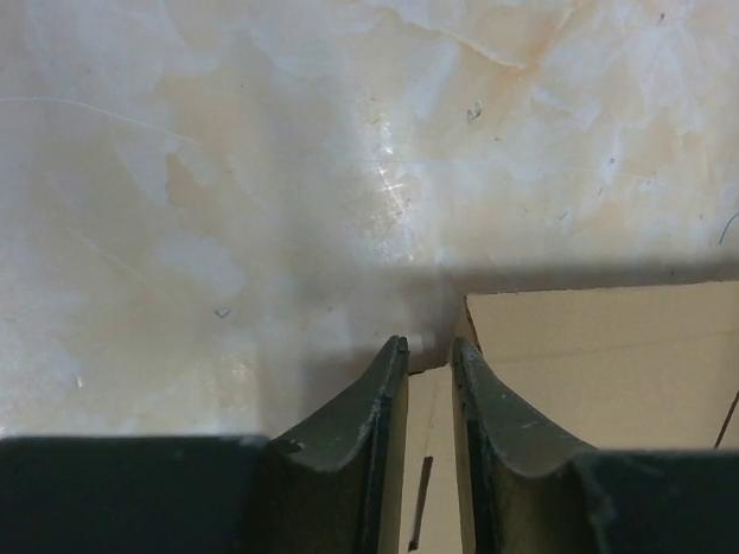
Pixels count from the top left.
[request] right shift needed to reach the plain brown corrugated-cardboard paper box @ x=681, y=367? Yes or no?
[reply] yes
[request] Does the TCP fall short of the plain brown corrugated-cardboard paper box @ x=681, y=367 after 7 centimeters along its heading? Yes or no?
[reply] no
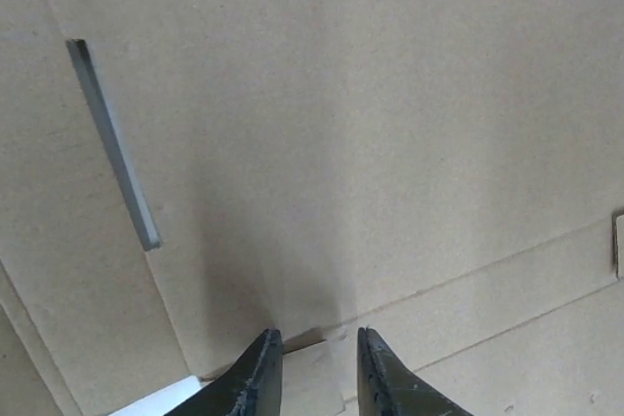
[request] right shift needed to reach the plain brown corrugated-cardboard paper box @ x=399, y=149? Yes or no?
[reply] yes
